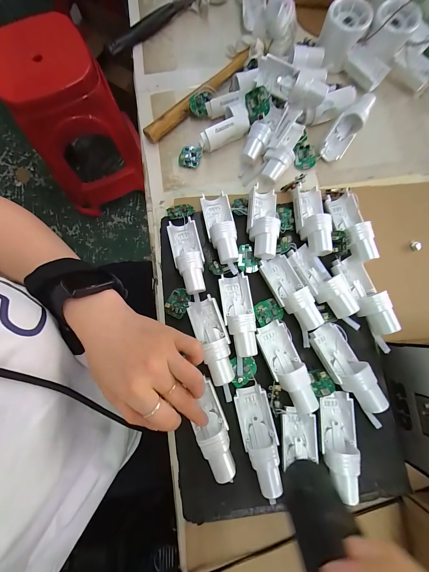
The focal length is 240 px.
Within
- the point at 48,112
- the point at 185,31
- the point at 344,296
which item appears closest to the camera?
the point at 344,296

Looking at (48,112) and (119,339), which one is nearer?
(119,339)

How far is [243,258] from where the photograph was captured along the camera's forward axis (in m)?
0.30

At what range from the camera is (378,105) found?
34.7 centimetres

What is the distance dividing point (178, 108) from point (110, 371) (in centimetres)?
34.5

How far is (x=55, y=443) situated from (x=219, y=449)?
13.9 centimetres

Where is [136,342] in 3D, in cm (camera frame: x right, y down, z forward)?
(-6.8, 4.9, 20.9)

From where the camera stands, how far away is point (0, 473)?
15.6cm

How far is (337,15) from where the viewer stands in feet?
1.10

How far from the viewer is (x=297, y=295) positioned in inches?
9.98

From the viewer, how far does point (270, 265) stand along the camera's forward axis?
0.30 meters

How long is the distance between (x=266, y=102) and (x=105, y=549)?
2.440 ft

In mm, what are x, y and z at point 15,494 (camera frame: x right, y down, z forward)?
(-131, 137, 158)

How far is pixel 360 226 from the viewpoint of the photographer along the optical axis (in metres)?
0.27

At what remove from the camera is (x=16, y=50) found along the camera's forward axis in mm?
671

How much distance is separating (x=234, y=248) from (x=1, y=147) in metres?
1.49

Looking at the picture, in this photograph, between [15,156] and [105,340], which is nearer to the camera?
[105,340]

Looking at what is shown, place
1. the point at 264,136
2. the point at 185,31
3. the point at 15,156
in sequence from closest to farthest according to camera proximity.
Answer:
the point at 264,136
the point at 185,31
the point at 15,156

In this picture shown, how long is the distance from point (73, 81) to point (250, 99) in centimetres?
63.1

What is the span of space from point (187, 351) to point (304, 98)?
13.80 inches

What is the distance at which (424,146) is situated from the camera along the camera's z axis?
34.5 centimetres

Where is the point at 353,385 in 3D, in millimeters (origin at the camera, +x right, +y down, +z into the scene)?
(140, 100, 243)

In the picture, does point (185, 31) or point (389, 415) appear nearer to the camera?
point (389, 415)
